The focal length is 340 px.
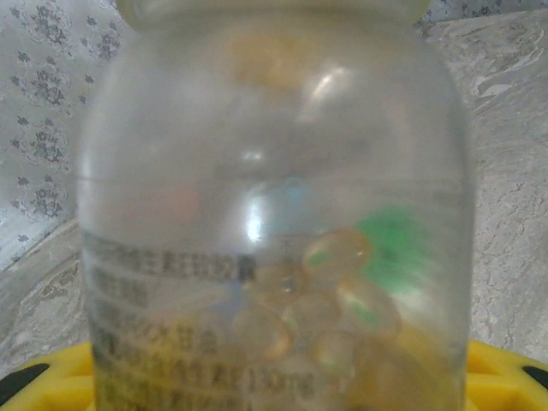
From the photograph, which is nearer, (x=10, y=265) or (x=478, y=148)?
(x=478, y=148)

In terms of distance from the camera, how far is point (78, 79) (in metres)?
0.519

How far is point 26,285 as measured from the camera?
1.431 feet

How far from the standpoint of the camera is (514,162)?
0.308m

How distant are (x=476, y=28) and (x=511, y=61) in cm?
13.3

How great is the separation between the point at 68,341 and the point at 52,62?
39.9cm

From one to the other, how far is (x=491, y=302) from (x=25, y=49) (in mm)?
622

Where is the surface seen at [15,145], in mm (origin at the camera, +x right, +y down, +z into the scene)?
(-376, -86, 476)

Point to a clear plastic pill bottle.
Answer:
(274, 215)

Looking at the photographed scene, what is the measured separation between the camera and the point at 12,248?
496 mm

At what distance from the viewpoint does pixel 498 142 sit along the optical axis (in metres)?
0.332

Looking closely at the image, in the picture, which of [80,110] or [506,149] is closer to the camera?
[506,149]

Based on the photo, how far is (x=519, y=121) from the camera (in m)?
0.343

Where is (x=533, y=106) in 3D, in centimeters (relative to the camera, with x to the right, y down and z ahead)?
(27.0, -10.5, 35.2)

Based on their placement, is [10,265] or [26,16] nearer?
[26,16]

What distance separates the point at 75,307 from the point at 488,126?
49.2 centimetres

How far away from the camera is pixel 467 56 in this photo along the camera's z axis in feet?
1.536

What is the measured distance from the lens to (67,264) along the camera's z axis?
44.0 cm
